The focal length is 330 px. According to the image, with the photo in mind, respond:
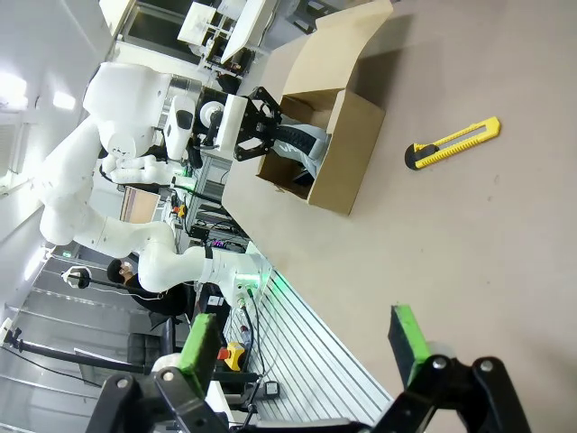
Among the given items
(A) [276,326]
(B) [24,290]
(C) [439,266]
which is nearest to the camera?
(C) [439,266]

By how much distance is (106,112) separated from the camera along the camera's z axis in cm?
41.5

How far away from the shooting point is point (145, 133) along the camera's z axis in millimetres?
467

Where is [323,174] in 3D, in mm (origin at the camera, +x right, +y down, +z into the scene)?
(50, -72, 474)

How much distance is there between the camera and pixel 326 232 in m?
0.564

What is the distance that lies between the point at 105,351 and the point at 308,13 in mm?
4425

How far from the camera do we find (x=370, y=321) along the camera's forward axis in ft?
1.401

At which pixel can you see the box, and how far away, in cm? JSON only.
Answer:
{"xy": [347, 136], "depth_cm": 47.1}

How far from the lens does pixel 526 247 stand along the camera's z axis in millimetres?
258

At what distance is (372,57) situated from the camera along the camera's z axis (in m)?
0.546

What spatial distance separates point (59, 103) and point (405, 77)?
4.546 metres

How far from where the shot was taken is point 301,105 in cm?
67.2

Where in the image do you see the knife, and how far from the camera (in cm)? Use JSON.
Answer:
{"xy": [452, 142], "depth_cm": 36.1}

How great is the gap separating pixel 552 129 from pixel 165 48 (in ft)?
21.392

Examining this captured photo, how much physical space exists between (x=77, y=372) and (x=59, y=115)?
10.969 ft

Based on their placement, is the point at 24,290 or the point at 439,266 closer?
the point at 439,266

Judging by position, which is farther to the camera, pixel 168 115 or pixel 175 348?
pixel 175 348

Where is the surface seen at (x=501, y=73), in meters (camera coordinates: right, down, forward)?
(0.256, -0.180, 0.304)

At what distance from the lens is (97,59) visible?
4.316 metres
